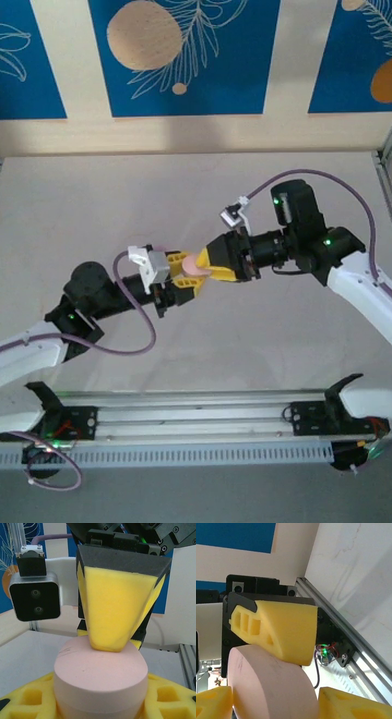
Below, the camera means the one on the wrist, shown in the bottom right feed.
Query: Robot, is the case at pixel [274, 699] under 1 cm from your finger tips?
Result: No.
